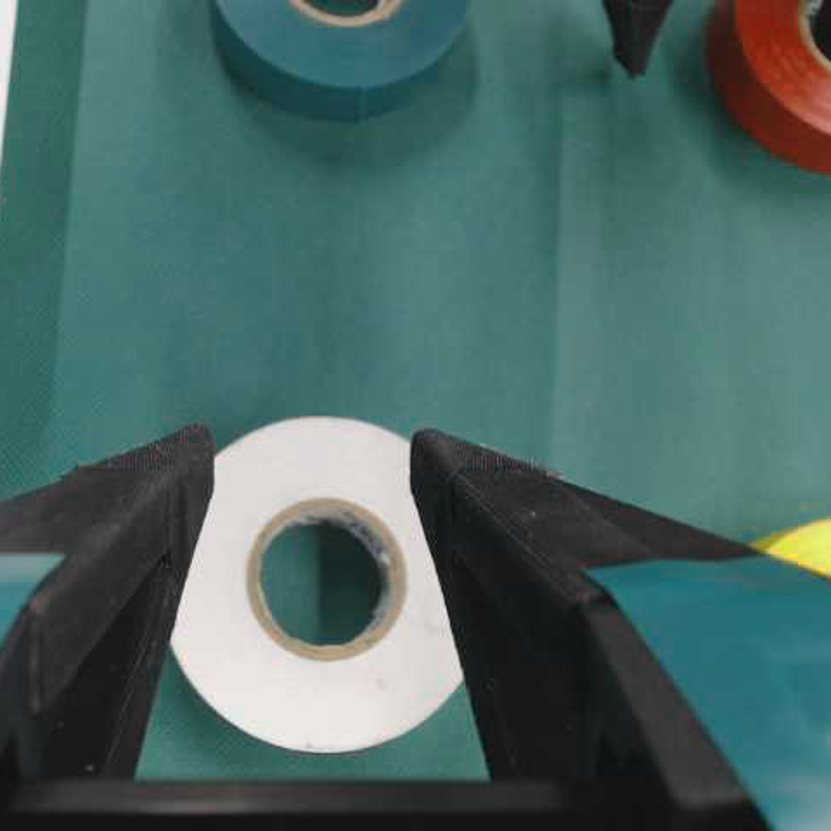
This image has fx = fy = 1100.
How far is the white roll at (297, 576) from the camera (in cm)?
25.1
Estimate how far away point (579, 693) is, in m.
0.09
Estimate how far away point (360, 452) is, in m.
0.26
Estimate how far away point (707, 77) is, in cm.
31.8
